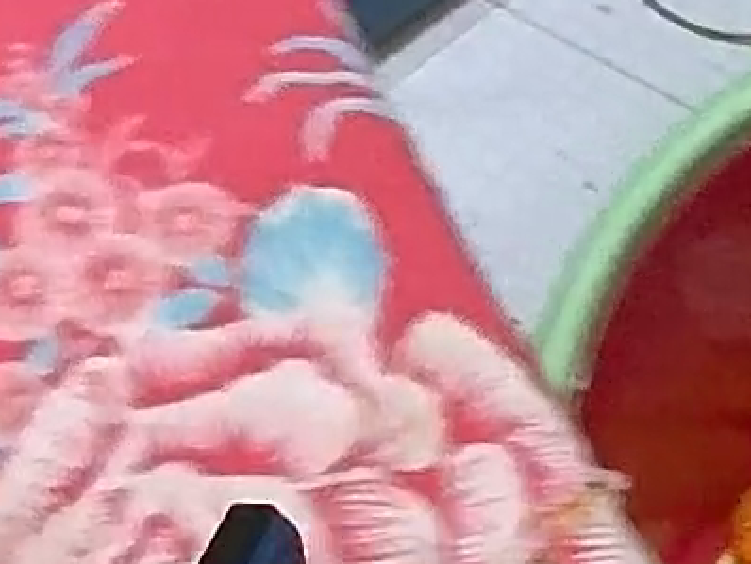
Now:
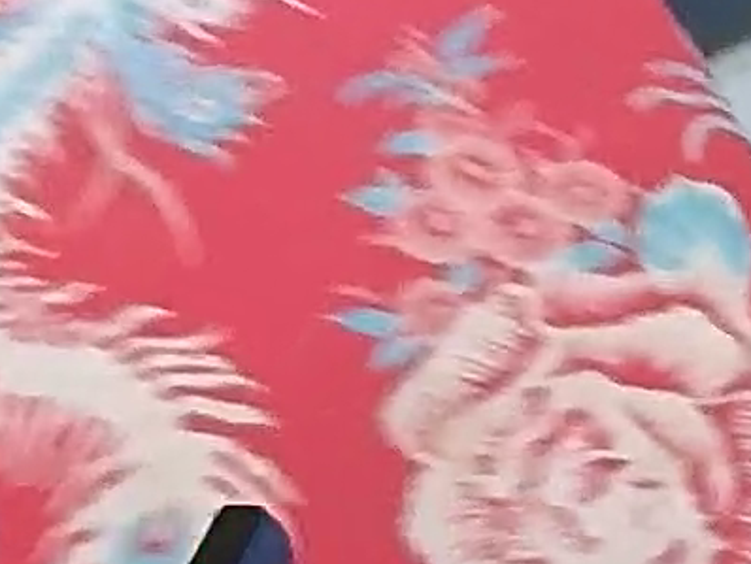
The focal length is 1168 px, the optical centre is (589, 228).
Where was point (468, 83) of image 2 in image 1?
[73, 101]
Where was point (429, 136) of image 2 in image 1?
[24, 178]
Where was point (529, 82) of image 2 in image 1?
[139, 89]
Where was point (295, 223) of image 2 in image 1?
out of view
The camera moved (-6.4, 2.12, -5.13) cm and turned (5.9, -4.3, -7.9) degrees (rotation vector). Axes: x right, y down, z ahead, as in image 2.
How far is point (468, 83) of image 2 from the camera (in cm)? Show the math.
In image 1: (73, 101)
Lens distortion: too large to triangulate
Estimated depth ~ 31.1 cm
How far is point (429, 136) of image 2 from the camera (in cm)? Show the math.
In image 1: (24, 178)
Lens distortion: too large to triangulate
Estimated depth ~ 29.4 cm
